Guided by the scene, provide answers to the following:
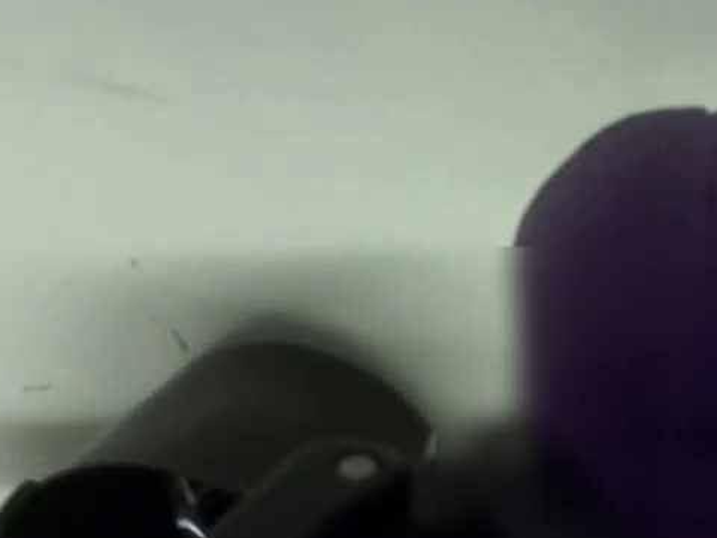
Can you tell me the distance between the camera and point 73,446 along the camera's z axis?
37.2 cm

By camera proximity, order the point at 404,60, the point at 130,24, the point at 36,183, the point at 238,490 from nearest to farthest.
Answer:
the point at 238,490
the point at 404,60
the point at 130,24
the point at 36,183

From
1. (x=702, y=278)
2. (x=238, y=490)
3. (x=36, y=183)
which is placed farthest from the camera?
(x=36, y=183)

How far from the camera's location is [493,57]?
279mm

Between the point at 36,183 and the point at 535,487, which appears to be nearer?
the point at 535,487

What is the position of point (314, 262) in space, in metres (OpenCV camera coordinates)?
(-0.012, -0.002, 0.317)

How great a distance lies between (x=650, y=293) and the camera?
0.144m

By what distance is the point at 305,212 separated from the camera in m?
0.312

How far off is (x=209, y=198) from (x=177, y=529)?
0.099 m

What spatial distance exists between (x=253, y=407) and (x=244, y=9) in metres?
0.105

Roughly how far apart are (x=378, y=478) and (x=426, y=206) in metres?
0.182

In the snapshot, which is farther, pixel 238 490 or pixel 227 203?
pixel 227 203

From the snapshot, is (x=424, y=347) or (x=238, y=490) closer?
(x=238, y=490)

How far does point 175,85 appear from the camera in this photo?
1.017ft

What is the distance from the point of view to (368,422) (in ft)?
0.969

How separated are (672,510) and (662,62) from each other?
16.1cm

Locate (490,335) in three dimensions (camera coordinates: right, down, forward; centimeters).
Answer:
(3.8, 1.9, 30.8)

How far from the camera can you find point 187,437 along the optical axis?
26.8 centimetres

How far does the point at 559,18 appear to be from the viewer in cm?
27.0

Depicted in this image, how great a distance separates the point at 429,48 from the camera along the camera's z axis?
283 millimetres

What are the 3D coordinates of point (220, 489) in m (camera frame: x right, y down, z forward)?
(-0.030, 0.049, 0.248)

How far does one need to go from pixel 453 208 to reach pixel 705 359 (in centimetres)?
16.2

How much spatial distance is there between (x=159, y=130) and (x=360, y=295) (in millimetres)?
74
